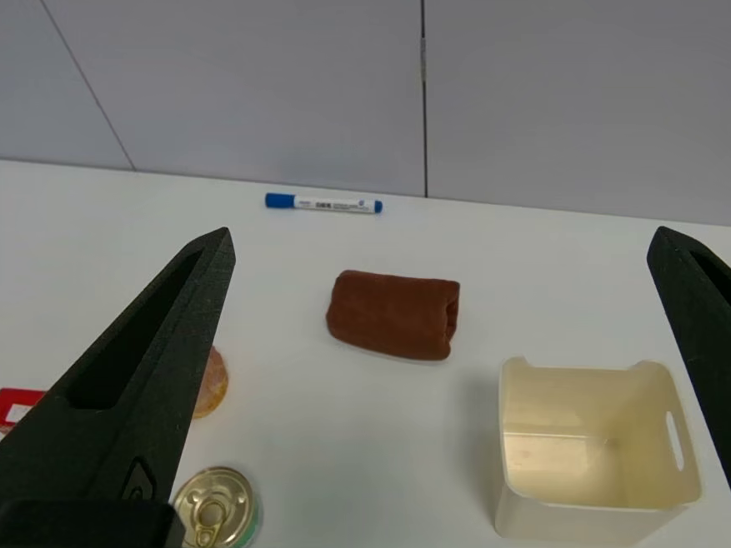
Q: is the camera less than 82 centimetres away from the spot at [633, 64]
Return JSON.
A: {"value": true}
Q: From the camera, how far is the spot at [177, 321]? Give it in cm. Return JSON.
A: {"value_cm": 9.2}
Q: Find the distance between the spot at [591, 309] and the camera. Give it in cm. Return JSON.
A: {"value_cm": 53.7}
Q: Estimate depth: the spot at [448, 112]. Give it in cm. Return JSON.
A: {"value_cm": 55.8}
